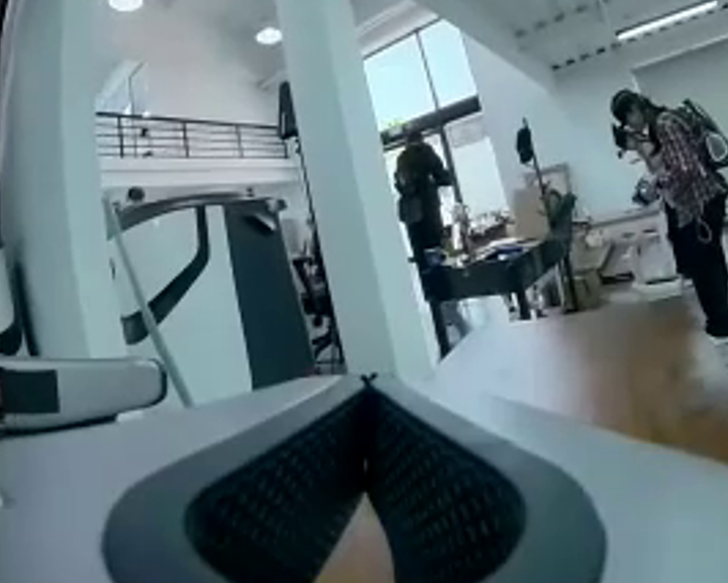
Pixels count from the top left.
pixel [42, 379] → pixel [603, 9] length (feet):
16.0
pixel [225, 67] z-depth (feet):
23.3
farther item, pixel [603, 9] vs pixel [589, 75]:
pixel [589, 75]
